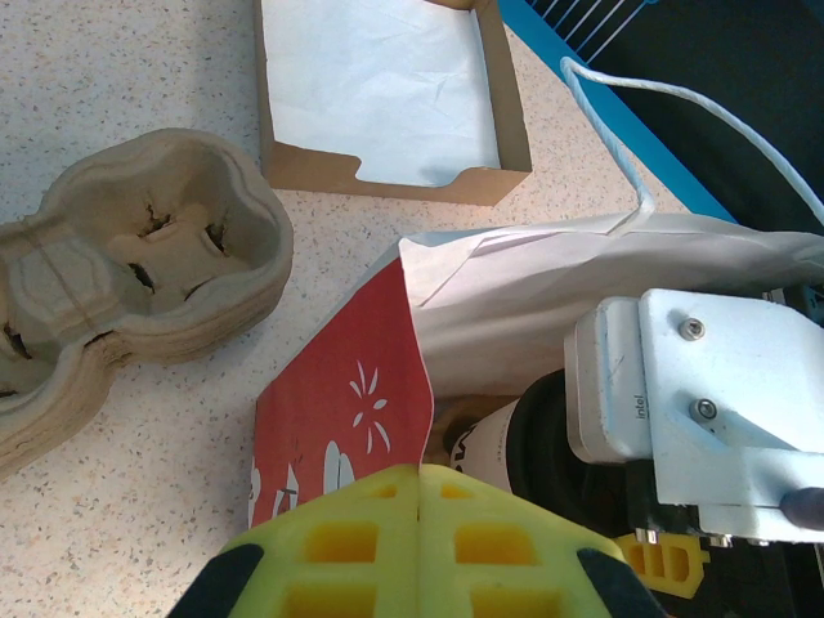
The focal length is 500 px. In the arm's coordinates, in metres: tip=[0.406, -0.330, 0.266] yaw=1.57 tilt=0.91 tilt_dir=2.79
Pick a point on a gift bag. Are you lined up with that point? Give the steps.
Gift bag: pixel (336, 419)
Going straight down, the gripper lands at: (260, 497)
Offset right in the image ≈ -0.003 m
Offset up in the image ≈ 0.021 m
Image right, in the arm's axes = (cos(yaw), sin(yaw)) = (cos(1.57), sin(1.57)) = (0.001, 1.000)
Image up, in the arm's axes = (-sin(yaw), cos(yaw)) = (-1.000, 0.001)
Move = offset right × image right + offset up × image up = -0.003 × (0.001, 1.000) + 0.021 × (-1.000, 0.001) = (-0.021, -0.003) m
Target = tip + move = (0.406, -0.330) + (-0.021, -0.003) = (0.385, -0.333) m
Length of the move = √((-0.021)² + (-0.003)²) = 0.021 m
Lined up (within 0.02 m)? 0.021 ≥ 0.02, so no
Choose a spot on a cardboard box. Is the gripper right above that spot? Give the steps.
Cardboard box: pixel (296, 168)
Going straight down, the gripper lands at: (260, 497)
Offset right in the image ≈ -0.003 m
Offset up in the image ≈ 0.216 m
Image right, in the arm's axes = (cos(yaw), sin(yaw)) = (cos(1.57), sin(1.57)) = (0.001, 1.000)
Image up, in the arm's axes = (-sin(yaw), cos(yaw)) = (-1.000, 0.001)
Move = offset right × image right + offset up × image up = -0.003 × (0.001, 1.000) + 0.216 × (-1.000, 0.001) = (-0.216, -0.003) m
Target = tip + move = (0.406, -0.330) + (-0.216, -0.003) = (0.190, -0.333) m
Length of the move = √((-0.216)² + (-0.003)²) = 0.216 m
Lined up (within 0.02 m)? 0.216 ≥ 0.02, so no
